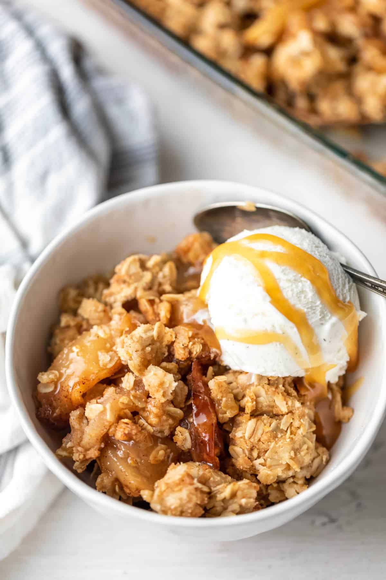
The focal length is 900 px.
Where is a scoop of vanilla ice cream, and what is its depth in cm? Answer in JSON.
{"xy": [261, 315], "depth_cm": 31.3}
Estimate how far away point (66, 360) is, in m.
0.320
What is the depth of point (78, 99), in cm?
40.9
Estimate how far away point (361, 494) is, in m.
0.341
